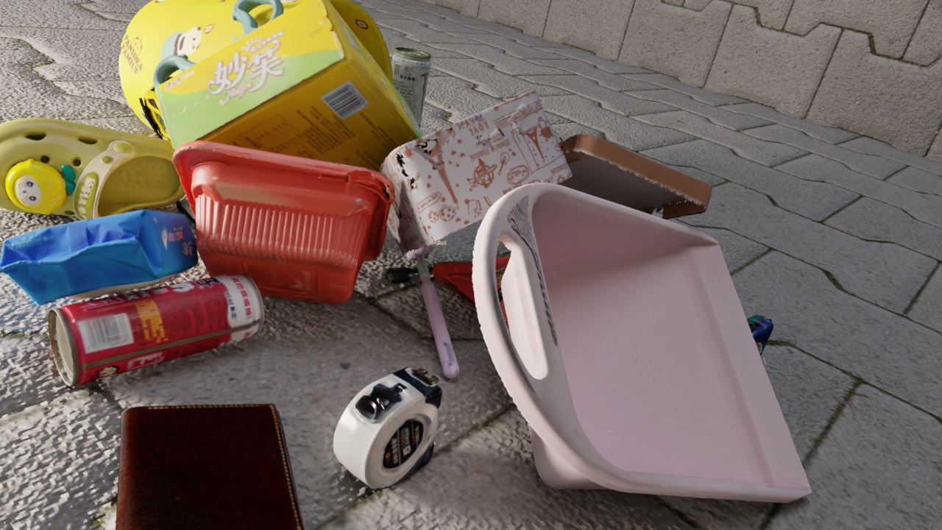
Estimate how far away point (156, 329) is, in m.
0.46
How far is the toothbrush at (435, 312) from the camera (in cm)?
60.7
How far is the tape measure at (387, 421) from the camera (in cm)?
42.0
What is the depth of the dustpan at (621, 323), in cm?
44.9
